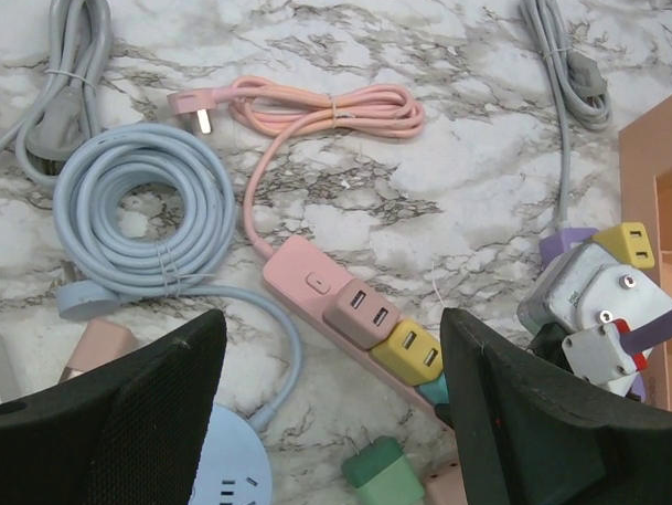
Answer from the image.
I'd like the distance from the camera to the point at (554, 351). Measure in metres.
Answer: 0.185 meters
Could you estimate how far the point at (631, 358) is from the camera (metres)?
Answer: 0.167 meters
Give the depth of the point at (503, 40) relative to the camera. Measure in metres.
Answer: 0.520 meters
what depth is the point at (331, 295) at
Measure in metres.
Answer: 0.349 meters
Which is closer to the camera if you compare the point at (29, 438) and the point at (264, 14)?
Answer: the point at (29, 438)
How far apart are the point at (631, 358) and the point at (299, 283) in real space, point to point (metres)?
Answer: 0.223 meters
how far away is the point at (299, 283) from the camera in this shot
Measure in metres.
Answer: 0.345 meters
